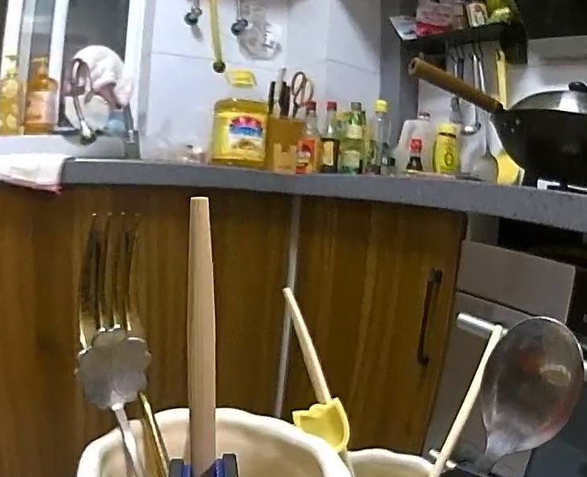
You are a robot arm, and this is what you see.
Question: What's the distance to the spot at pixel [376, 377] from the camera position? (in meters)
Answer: around 0.866 m

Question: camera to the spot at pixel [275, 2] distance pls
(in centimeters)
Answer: around 163.4 cm

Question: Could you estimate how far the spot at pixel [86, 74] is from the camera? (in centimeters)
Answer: around 116.1 cm

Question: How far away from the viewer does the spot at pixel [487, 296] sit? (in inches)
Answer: around 26.6 in

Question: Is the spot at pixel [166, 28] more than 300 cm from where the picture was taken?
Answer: no

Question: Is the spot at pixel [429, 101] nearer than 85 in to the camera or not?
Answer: yes

